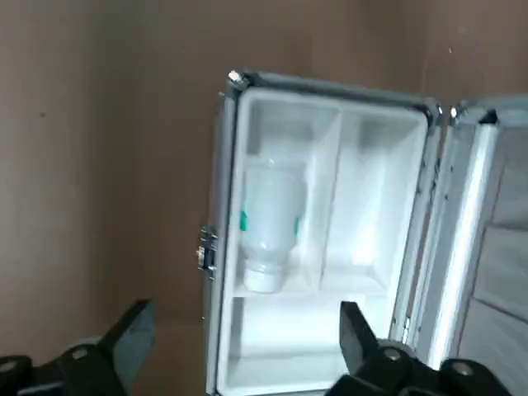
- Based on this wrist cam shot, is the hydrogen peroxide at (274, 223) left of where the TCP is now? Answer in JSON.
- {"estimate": false}
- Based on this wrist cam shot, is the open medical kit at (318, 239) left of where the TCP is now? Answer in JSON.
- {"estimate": false}
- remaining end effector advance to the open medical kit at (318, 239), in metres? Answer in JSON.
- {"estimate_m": 0.104}
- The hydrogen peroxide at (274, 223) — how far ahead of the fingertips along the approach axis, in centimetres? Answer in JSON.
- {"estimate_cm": 6.9}
